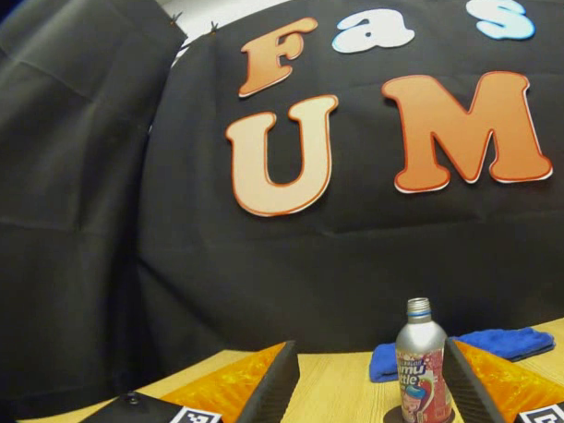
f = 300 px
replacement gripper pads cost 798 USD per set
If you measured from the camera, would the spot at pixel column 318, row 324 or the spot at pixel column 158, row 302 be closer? The closer one is the spot at pixel column 318, row 324.
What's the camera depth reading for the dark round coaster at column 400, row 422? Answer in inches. 10.1 inches, roughly.
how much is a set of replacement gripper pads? 798 USD
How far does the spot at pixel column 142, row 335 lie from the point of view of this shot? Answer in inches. Roughly 27.9 inches.
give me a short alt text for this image Gripper view of a tabletop with large letters above
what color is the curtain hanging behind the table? The curtain is black.
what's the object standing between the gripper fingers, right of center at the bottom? It's a metal bottle with a printed label and its cap off.
